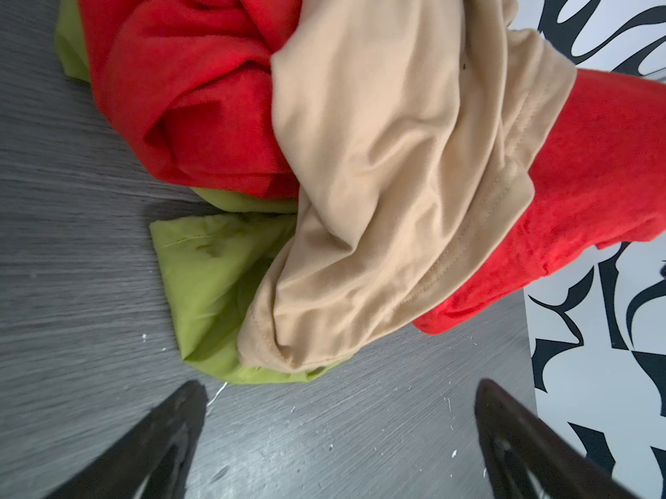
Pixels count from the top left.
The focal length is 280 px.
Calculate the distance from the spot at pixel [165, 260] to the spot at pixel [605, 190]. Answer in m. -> 0.246 m
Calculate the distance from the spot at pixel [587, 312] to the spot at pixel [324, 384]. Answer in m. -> 0.685 m
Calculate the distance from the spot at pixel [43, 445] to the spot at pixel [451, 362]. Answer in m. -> 0.403 m
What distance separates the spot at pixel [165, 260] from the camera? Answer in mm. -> 154 mm
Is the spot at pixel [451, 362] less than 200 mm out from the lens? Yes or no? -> no
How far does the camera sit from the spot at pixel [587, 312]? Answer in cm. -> 61.9 cm
